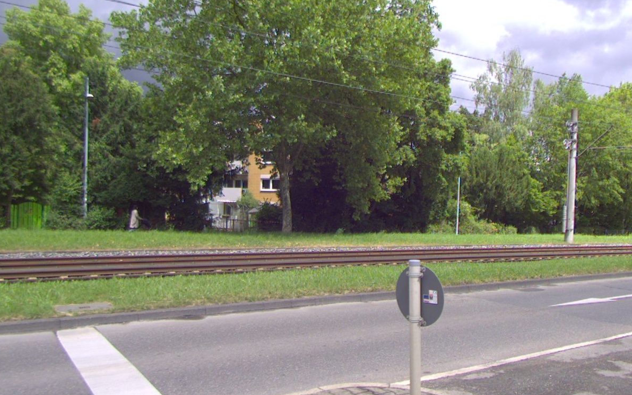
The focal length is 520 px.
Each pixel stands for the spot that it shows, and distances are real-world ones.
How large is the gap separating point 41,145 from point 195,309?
2519cm

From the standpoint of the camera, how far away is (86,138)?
29.8 metres

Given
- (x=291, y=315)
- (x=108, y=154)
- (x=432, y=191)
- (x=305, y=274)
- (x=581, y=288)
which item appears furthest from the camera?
(x=432, y=191)

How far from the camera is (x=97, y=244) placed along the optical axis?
17404 millimetres

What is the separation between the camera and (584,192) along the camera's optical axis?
56692 mm

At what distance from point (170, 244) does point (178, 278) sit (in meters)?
9.48

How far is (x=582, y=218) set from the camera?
192 ft

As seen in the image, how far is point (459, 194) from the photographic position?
5121 centimetres

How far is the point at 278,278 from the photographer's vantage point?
948 cm

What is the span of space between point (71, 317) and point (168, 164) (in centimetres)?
1903

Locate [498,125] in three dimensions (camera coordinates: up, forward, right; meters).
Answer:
(7.19, 55.70, 19.18)

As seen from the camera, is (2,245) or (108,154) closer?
(2,245)

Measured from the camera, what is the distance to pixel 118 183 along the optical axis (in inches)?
1132

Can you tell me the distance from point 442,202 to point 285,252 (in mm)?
28448

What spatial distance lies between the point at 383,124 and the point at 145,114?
12.7 metres

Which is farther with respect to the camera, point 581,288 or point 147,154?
point 147,154

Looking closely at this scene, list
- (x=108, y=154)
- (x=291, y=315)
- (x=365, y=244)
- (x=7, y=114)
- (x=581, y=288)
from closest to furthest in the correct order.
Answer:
1. (x=291, y=315)
2. (x=581, y=288)
3. (x=365, y=244)
4. (x=7, y=114)
5. (x=108, y=154)

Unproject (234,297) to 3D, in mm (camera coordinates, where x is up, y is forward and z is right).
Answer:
(-1517, 8123, -1289)

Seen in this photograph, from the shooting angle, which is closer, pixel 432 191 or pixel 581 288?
pixel 581 288

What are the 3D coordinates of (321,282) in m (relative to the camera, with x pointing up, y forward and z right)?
(-1.51, 9.51, 0.10)

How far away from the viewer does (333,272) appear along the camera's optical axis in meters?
10.5

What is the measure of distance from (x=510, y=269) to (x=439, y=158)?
80.0 ft

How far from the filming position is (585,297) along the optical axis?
10.0 metres
